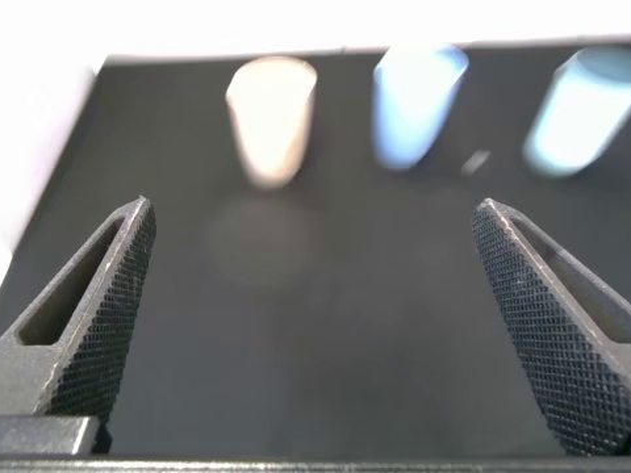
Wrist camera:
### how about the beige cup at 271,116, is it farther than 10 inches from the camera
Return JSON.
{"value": true}

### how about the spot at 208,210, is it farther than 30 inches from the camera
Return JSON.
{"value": false}

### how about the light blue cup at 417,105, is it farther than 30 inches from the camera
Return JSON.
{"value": false}

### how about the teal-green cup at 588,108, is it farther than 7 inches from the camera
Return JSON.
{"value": true}

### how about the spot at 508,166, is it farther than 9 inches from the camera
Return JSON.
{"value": true}

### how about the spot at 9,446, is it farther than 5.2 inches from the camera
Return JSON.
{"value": false}

